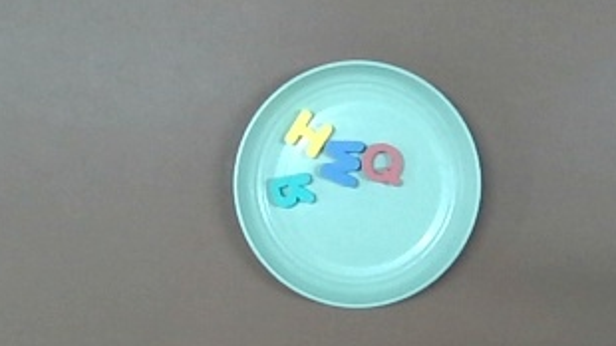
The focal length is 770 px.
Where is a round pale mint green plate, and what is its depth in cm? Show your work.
Location: (364, 245)
Edges: (270, 96), (444, 271)
Apparent size = √((444 - 270)² + (271 - 96)²) = 247 px
Physical size ≈ 20.0 cm
Distance from the camera = focal length · physical size / apparent size = 770 · 20.0 / 247 = 62.3 cm
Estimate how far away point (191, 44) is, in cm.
63.6
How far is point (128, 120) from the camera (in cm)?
64.4
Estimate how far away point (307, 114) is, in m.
0.634
